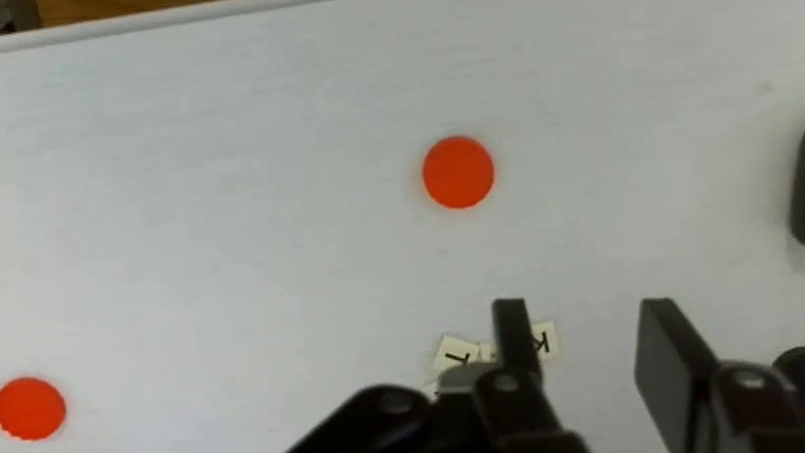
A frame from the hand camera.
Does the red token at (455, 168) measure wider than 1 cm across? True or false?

true

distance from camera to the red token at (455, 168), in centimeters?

33.9

